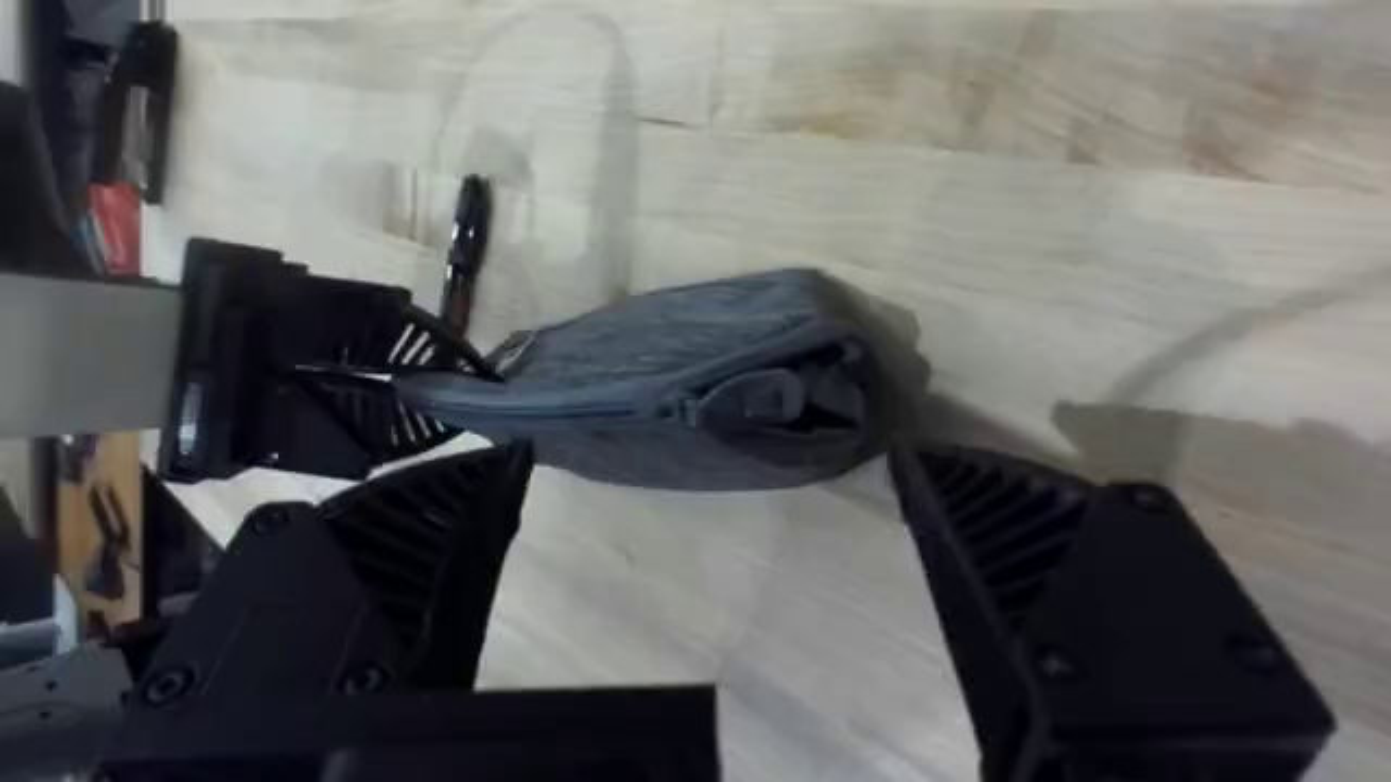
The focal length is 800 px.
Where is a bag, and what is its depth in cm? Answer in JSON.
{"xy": [703, 389], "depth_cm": 25.2}
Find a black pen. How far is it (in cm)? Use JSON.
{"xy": [474, 192], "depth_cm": 46.0}
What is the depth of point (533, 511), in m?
0.455
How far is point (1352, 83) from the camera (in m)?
0.209
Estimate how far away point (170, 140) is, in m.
0.816
